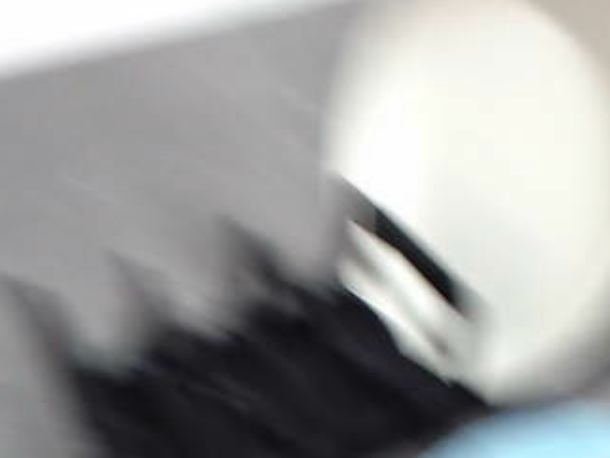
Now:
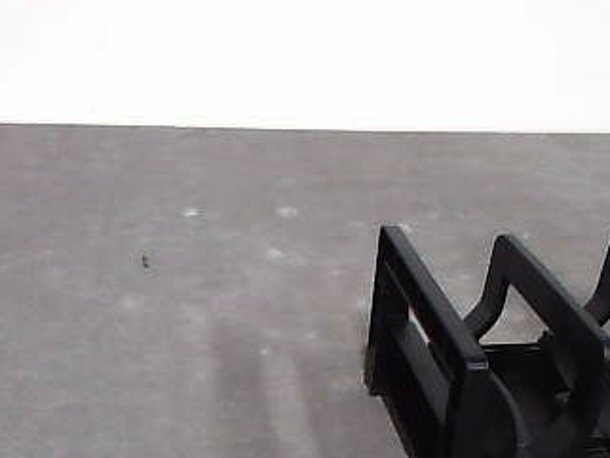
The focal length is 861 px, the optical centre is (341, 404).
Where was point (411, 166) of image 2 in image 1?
[78, 92]
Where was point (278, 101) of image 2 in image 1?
out of view
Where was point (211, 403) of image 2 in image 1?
out of view
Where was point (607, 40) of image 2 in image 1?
out of view
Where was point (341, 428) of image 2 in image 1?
out of view
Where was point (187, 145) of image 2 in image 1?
out of view
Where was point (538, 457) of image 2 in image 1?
out of view
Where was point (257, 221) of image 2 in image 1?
out of view
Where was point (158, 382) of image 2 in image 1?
out of view
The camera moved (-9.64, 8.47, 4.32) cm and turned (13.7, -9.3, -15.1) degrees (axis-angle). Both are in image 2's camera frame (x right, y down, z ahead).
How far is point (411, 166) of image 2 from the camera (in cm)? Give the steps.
In image 1: (78, 92)
Lens distortion: small
Corrected for the turn = (78, 92) rotated by (-13.7, 9.3, 15.1) degrees = (291, 279)
Shift in x = 291 - 411 = -120 px
Pixels from centre = 291 - 341 = -50 px
Depth = (focal length * move right - pixels from centre * move ahead) / shift = (861 * (-9.64) - (-50) * 4.32) / (-120) = (-8300.04 - (-216)) / (-120) = -8084.04 / (-120) = 67.4 cm
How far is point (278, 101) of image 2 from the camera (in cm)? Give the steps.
In image 1: out of view, so can't triangulate
Depth by eye ≈ 73.7 cm
